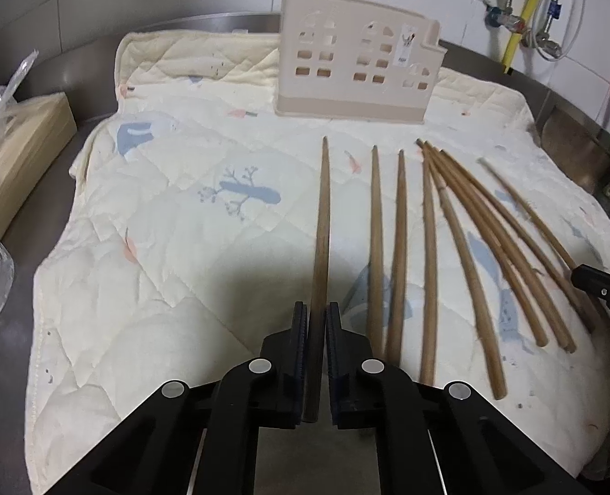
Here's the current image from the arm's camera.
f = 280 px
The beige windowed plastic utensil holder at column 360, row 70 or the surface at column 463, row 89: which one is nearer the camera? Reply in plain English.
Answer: The nearer to the camera, of the beige windowed plastic utensil holder at column 360, row 70 and the surface at column 463, row 89, is the beige windowed plastic utensil holder at column 360, row 70.
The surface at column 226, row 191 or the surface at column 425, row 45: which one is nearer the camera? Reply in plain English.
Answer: The nearer to the camera, of the surface at column 226, row 191 and the surface at column 425, row 45, is the surface at column 226, row 191.
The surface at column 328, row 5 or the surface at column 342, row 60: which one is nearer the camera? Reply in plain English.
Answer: The nearer to the camera, of the surface at column 328, row 5 and the surface at column 342, row 60, is the surface at column 328, row 5.
